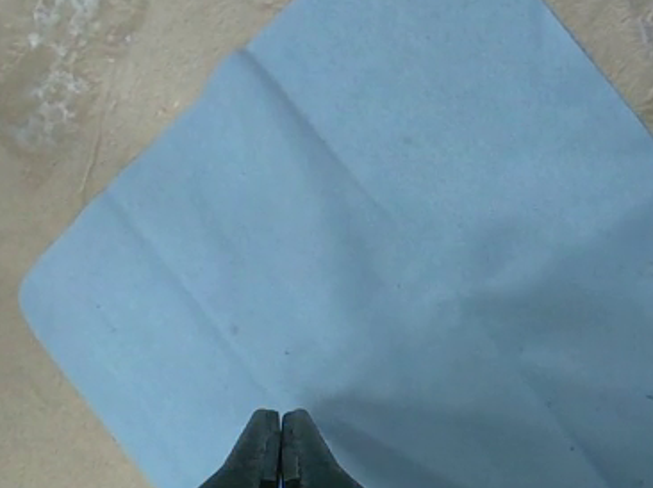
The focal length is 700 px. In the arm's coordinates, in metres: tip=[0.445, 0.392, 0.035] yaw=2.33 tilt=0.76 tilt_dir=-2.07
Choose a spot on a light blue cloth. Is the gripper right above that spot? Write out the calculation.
Light blue cloth: pixel (407, 228)
Spot straight below the gripper: (299, 406)
Error right in the picture ≈ 0.024 m
Error up in the picture ≈ 0.042 m
Picture right, in the arm's axes = (cos(yaw), sin(yaw)) = (cos(2.33), sin(2.33)) = (-0.688, 0.725)
Picture up, in the arm's axes = (-sin(yaw), cos(yaw)) = (-0.725, -0.688)
Move = error right * picture right + error up * picture up = 0.024 * (-0.688, 0.725) + 0.042 * (-0.725, -0.688) = (-0.047, -0.011) m
Goal = tip + move = (0.445, 0.392) + (-0.047, -0.011) = (0.398, 0.381) m
Length of the move = sqrt((-0.047)^2 + (-0.011)^2) = 0.048 m
Lined up (within 0.02 m)? 0.048 >= 0.02, so no
